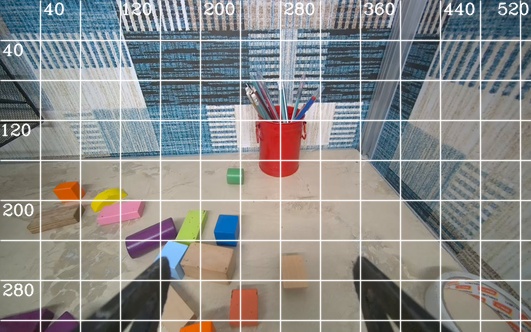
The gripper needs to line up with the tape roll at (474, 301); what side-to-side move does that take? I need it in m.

0.246 right

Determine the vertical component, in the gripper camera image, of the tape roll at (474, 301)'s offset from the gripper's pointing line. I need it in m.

0.142 down

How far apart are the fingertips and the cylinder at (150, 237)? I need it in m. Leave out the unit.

0.229

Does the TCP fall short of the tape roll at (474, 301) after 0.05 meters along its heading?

Yep

